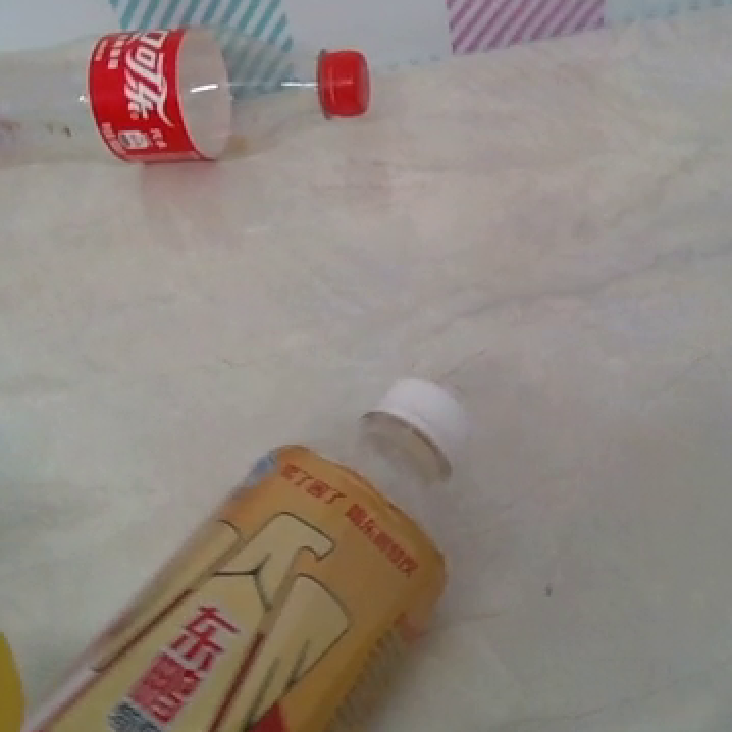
- In cm, how far is the bottle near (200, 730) from the fingertips along x, y and z, given camera axes x right, y down, z forward? Positive values mean it lies in that axis's positive direction from the fingertips.
= [-4.6, 4.6, 8.3]
